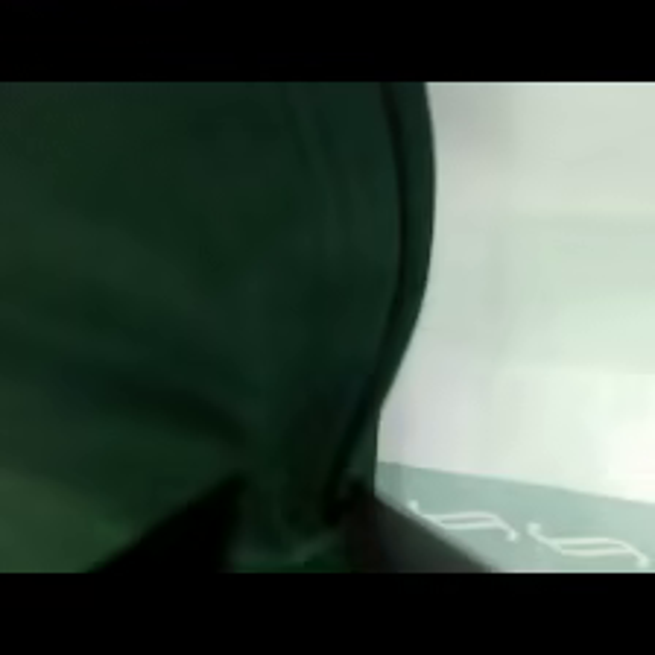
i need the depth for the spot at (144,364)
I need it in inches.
9.6 inches, roughly.
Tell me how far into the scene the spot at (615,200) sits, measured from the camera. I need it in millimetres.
About 164 millimetres from the camera.
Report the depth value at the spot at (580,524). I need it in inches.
Maybe 8.6 inches.
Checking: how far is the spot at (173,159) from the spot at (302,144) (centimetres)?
The distance is about 4.0 centimetres.
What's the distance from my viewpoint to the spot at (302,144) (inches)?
Estimated at 7.2 inches.
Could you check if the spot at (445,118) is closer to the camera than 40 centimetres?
Yep.
